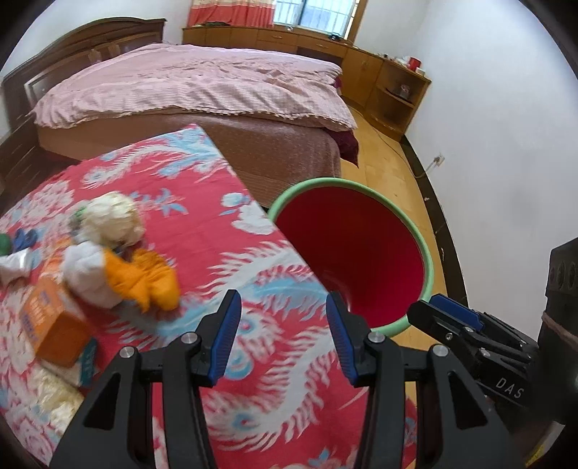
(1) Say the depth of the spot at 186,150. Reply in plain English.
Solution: The spot at 186,150 sits 29.3 cm from the camera.
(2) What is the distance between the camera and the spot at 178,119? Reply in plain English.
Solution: The spot at 178,119 appears at a camera distance of 60.2 cm.
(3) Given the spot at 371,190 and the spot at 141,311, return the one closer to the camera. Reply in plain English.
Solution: The nearer to the camera, of the spot at 371,190 and the spot at 141,311, is the spot at 141,311.
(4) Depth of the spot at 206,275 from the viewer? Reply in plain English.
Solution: In camera coordinates, the spot at 206,275 has a depth of 18.7 cm.
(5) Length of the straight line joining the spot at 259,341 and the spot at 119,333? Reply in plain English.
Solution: Straight-line distance, the spot at 259,341 to the spot at 119,333: 12.3 cm.
